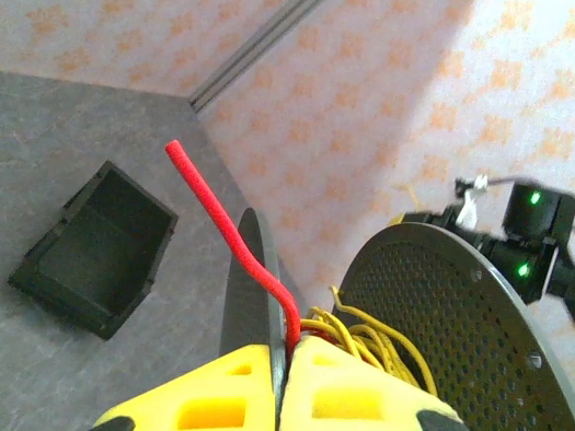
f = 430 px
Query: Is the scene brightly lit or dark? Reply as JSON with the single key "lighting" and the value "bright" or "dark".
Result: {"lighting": "bright"}
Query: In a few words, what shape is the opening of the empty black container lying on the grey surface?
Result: Roughly rectangular
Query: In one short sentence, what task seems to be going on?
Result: The gripper seems to be picking up wires or cables, perhaps to sort them into a container.
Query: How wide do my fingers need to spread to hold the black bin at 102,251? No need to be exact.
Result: 120 mm.
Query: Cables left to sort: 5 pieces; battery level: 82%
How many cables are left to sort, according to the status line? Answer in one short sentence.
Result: There are 5 pieces left to sort.
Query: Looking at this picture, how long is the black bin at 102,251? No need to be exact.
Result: 182 mm.
